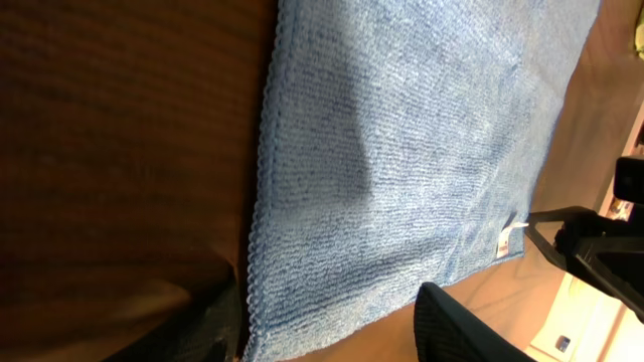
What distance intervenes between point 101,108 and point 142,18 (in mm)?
19

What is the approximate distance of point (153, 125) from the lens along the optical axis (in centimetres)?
6.9

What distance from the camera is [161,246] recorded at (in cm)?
7.8

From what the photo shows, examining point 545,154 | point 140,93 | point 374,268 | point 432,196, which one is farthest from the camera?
point 545,154

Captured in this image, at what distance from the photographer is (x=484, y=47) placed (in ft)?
0.514

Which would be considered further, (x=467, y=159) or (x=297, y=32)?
(x=467, y=159)

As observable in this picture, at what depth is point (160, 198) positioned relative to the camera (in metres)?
0.074

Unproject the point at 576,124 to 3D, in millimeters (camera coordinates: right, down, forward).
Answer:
(280, -64, 360)

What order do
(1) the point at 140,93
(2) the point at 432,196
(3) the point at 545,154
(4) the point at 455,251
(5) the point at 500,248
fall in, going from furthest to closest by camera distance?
(3) the point at 545,154, (5) the point at 500,248, (4) the point at 455,251, (2) the point at 432,196, (1) the point at 140,93

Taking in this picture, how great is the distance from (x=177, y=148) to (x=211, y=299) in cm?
3.6

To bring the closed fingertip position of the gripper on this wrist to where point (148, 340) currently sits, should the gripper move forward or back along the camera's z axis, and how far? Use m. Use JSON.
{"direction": "back", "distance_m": 0.036}

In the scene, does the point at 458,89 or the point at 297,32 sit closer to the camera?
the point at 297,32

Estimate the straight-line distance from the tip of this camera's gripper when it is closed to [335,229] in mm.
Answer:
28

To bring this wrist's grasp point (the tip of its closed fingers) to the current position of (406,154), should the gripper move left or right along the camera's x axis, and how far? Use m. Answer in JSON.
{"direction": "right", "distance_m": 0.035}

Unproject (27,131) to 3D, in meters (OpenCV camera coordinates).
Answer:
(-0.051, -0.009, 0.056)

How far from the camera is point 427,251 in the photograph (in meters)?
0.172

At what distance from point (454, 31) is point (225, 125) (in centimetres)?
10.7

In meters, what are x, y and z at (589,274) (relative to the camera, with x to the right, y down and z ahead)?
(0.253, 0.088, 0.309)

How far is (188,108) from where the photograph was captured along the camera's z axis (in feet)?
0.239

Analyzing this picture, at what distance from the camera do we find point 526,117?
0.742 ft

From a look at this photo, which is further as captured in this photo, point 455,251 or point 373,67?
point 455,251

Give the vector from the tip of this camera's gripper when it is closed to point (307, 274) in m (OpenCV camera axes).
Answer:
(-0.005, -0.002, 0.016)

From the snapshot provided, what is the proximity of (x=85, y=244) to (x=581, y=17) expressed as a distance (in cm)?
34.3

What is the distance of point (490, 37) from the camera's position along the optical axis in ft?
0.515

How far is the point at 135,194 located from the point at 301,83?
50 mm

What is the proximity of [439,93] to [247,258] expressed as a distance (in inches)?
4.10

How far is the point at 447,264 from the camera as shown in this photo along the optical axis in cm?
19.8
